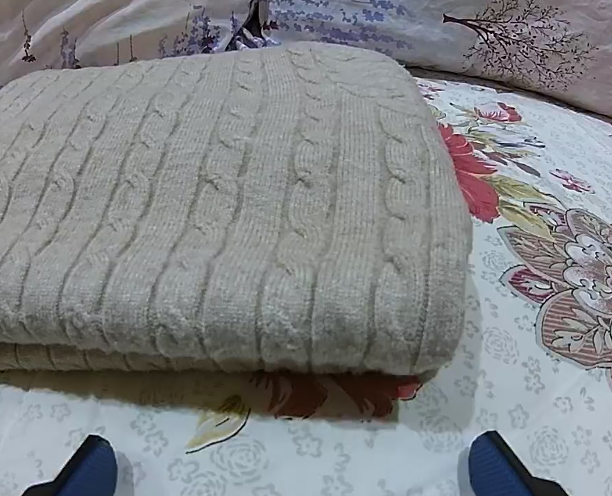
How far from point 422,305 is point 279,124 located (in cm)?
8.9

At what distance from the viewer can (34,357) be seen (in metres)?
0.11

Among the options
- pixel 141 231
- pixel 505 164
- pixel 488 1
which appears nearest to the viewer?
pixel 141 231

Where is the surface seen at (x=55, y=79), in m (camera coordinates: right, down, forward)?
(-0.137, -0.101, 0.197)

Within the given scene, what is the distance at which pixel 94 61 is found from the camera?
0.29 meters

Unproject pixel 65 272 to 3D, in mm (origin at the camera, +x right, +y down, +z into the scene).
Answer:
(-64, 4, 101)

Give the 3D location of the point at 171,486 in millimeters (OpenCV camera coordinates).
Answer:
(-35, 60, 93)

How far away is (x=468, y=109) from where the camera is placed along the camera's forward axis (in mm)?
288

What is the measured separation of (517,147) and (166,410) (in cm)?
25.6

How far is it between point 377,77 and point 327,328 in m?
0.13

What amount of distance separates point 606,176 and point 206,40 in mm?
311

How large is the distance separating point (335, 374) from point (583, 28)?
1.184 ft

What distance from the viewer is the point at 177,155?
0.14 m

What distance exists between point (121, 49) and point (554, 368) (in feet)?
1.12

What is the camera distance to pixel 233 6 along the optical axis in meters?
0.31

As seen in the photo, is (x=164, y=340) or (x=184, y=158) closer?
(x=164, y=340)

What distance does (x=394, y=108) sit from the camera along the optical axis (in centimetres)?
15.3

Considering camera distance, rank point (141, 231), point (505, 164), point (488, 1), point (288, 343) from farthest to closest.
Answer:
point (488, 1), point (505, 164), point (141, 231), point (288, 343)

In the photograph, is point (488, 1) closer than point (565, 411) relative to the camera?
No

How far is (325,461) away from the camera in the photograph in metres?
0.10

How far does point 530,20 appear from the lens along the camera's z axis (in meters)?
0.29

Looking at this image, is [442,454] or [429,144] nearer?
[442,454]

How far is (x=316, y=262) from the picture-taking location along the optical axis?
0.333 ft
